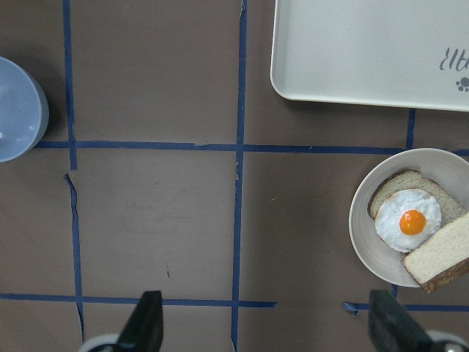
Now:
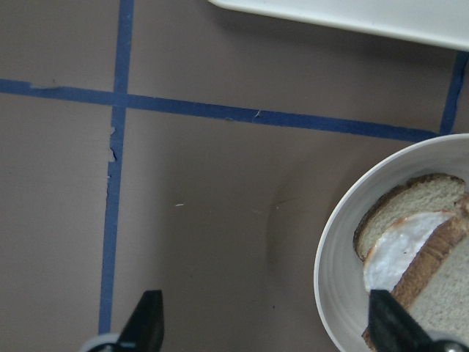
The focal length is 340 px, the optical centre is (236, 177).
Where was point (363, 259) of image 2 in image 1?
[373, 218]
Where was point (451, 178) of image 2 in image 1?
[414, 171]
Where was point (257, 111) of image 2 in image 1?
[310, 146]
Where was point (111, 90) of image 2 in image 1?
[235, 143]
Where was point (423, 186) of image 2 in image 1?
[399, 177]
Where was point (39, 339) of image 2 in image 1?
[199, 282]
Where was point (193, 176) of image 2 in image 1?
[279, 183]
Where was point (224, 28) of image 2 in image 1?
[290, 108]
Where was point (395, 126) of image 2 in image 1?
[382, 147]
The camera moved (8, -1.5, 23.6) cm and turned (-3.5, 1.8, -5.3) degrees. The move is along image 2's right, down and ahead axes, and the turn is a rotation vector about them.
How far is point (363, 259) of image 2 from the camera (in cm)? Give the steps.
In image 1: (373, 218)
Lens distortion: small
With the camera's turn undone = (373, 218) rotated by (3.5, -1.8, 5.3) degrees = (357, 208)
Parallax in y = 208 - 259 = -51 px
Pixels from centre = 208 - 177 = 31 px
Depth = (focal length · move down - pixels from centre · move ahead) / parallax = (340 · (-1.5) - 31 · 23.6) / (-51) = (-510 - 731.6) / (-51) = -1241.6 / (-51) = 24.3 cm
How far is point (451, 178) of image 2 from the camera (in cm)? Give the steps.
In image 1: (414, 171)
Lens distortion: small
With the camera's turn undone = (414, 171) rotated by (3.5, -1.8, 5.3) degrees = (402, 166)
Parallax in x = 402 - 451 = -49 px
Pixels from centre = 402 - 236 = 166 px
Depth = (focal length · move right - pixels from centre · move ahead) / parallax = (340 · 8 - 166 · 23.6) / (-49) = (2720 - 3917.6) / (-49) = -1197.6 / (-49) = 24.4 cm
